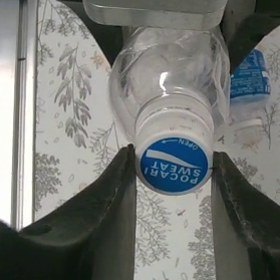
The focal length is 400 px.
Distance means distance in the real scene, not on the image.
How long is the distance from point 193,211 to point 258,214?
31.7 cm

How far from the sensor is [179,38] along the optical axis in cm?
17.2

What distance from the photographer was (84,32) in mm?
423

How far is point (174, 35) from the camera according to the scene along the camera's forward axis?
6.75 inches

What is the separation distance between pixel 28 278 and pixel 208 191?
367 mm

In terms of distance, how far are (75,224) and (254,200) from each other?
0.042 m

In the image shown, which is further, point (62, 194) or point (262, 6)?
point (62, 194)

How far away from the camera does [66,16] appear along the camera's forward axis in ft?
1.393

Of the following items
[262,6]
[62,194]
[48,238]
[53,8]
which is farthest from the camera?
[53,8]

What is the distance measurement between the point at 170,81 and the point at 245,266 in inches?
4.31

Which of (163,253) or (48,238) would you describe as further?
(163,253)

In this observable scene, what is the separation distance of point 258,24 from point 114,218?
0.130 meters

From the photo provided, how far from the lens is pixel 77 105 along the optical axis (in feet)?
1.335

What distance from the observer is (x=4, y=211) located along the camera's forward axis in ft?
1.253

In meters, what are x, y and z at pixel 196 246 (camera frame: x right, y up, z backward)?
(0.055, -0.103, -0.390)

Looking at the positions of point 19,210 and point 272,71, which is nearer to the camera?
point 19,210

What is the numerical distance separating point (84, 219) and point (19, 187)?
32.0 centimetres

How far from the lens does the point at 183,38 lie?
0.564 feet

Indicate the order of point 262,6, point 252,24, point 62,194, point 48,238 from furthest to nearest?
point 62,194
point 252,24
point 262,6
point 48,238

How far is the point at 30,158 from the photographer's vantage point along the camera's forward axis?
0.393 metres

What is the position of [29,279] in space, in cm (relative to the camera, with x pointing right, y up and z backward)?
(-1.2, -1.5, -4.6)

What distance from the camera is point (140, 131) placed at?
145mm

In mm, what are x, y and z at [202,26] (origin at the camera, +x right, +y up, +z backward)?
(19, 34, -116)
